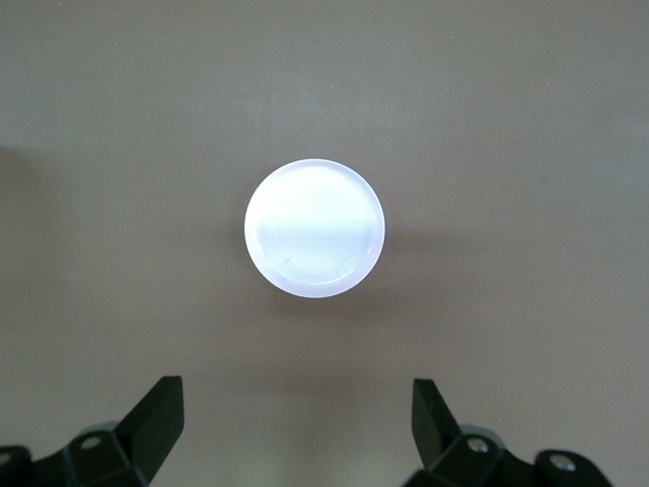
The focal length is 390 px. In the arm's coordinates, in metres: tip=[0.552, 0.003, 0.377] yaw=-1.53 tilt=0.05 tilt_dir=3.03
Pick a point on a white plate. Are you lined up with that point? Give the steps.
White plate: pixel (314, 228)
Where the gripper would land: (318, 243)
Offset right in the image ≈ -0.004 m
Offset up in the image ≈ 0.020 m
Image right, in the arm's axes = (cos(yaw), sin(yaw)) = (cos(-1.53), sin(-1.53)) = (0.041, -0.999)
Image up, in the arm's axes = (-sin(yaw), cos(yaw)) = (0.999, 0.041)
Move = offset right * image right + offset up * image up = -0.004 * (0.041, -0.999) + 0.020 * (0.999, 0.041) = (0.020, 0.005) m
Target = tip + move = (0.552, 0.003) + (0.020, 0.005) = (0.572, 0.008) m
Length of the move = sqrt(0.020^2 + 0.005^2) = 0.021 m
Lined up (within 0.02 m)? 0.021 >= 0.02, so no
